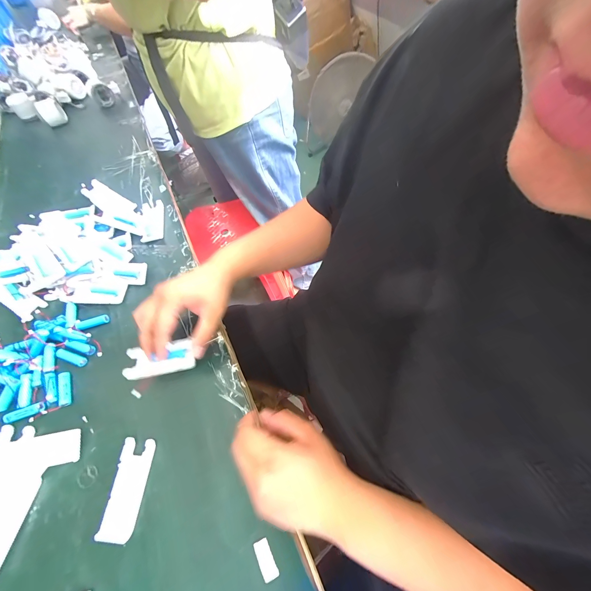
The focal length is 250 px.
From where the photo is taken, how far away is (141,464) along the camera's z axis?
329 millimetres

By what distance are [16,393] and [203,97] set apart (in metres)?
0.61

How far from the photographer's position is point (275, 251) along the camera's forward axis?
41.0 cm

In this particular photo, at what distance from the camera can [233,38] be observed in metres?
0.45

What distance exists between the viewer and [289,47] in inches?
20.81

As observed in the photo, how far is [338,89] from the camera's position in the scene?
5.011ft

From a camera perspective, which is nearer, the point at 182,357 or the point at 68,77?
the point at 182,357

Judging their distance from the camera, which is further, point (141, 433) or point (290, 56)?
point (290, 56)

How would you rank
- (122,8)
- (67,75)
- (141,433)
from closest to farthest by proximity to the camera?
(141,433) < (122,8) < (67,75)

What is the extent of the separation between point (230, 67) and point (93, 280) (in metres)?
0.48

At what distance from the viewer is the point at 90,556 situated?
29.4 centimetres

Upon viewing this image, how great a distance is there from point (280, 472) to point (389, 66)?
0.39m

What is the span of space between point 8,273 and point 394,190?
0.66 metres

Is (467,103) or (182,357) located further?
(182,357)

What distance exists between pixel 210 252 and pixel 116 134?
412mm

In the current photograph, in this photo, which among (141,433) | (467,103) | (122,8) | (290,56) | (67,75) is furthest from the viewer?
(67,75)

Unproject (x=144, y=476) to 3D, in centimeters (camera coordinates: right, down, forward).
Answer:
(-19.4, 23.2, 32.3)

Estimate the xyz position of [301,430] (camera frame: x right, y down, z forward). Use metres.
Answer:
(0.006, 0.153, 0.285)

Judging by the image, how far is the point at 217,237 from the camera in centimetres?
89.0

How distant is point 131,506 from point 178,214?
0.49 meters

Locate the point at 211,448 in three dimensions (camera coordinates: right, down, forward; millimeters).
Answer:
(-113, 206, 339)

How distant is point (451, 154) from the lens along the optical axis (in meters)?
0.18

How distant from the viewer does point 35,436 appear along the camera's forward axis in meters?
0.35
